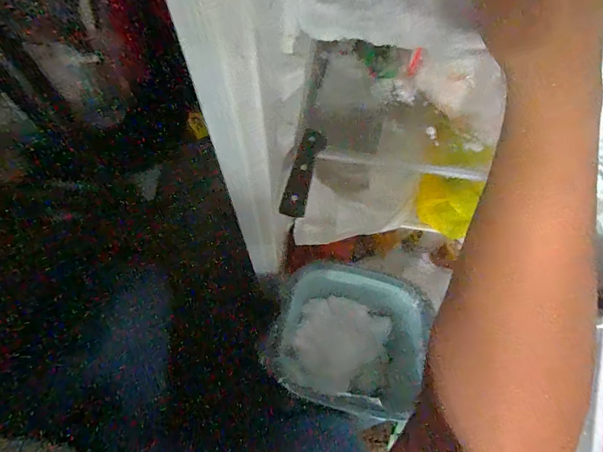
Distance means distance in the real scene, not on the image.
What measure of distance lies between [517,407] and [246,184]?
0.895 feet

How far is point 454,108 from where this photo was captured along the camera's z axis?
466mm

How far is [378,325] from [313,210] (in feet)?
0.839

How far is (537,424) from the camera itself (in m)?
0.226

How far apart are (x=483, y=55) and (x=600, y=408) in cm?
37.0

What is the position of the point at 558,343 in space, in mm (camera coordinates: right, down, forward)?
(166, 76, 232)

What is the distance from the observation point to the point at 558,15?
0.741 ft

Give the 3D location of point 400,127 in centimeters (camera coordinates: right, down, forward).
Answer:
(13.2, -13.2, 47.8)

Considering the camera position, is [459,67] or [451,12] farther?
[459,67]

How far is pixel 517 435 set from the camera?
23.0 centimetres

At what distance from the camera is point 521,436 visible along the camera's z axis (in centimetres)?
22.8

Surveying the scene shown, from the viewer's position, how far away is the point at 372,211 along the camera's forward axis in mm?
554

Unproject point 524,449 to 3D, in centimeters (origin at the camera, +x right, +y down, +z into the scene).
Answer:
(13.9, 13.9, 22.3)

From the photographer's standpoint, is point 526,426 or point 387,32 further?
point 387,32

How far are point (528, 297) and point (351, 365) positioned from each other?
429 mm

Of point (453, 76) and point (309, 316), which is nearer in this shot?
point (453, 76)

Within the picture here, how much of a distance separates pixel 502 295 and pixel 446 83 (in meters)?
0.302

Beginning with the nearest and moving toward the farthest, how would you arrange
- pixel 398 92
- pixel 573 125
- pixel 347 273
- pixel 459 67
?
pixel 573 125 < pixel 459 67 < pixel 398 92 < pixel 347 273

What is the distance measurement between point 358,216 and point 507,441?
36.4 cm

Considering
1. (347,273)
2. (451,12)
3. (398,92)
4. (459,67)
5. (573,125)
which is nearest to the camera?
(573,125)

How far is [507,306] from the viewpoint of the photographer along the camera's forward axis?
9.85 inches

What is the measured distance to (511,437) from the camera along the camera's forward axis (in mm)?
231

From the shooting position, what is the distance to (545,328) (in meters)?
0.236
